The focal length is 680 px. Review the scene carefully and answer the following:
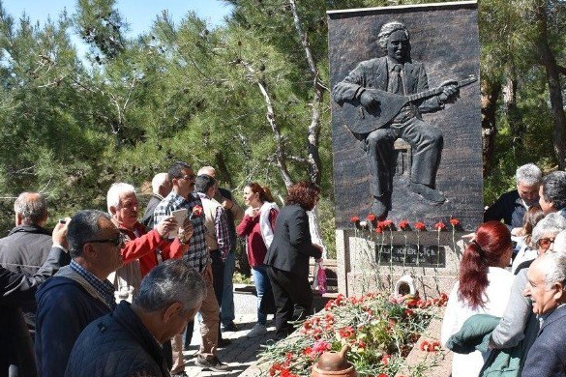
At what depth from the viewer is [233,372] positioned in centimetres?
542

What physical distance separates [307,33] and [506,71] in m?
3.06

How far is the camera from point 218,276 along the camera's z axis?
6236 mm

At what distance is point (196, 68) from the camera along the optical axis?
10.7m

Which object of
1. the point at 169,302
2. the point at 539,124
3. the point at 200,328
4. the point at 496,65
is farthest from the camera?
the point at 539,124

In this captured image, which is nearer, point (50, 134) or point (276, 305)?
point (276, 305)

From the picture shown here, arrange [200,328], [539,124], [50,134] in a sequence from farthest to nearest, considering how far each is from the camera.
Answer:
[539,124], [50,134], [200,328]

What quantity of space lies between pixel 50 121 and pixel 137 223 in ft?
21.7

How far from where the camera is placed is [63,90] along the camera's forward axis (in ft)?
36.5

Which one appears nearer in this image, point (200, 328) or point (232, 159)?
point (200, 328)

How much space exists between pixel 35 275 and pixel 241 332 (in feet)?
12.0

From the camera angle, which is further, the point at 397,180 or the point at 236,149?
the point at 236,149

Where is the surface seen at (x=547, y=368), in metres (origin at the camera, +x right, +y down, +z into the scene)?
(0.90, 0.62, 2.31)

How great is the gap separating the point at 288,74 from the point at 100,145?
11.0 ft

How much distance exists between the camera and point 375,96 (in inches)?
248

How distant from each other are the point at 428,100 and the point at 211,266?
2452 millimetres

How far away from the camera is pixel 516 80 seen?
14.6 m

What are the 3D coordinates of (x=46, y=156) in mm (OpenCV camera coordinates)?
(-3366, -470, 9964)

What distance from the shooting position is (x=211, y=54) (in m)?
10.9

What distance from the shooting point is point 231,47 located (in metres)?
10.3

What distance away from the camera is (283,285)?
6.07 meters

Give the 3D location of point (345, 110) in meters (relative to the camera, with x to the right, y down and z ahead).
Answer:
(0.60, -0.75, 6.48)

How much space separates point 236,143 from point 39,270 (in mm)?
7695
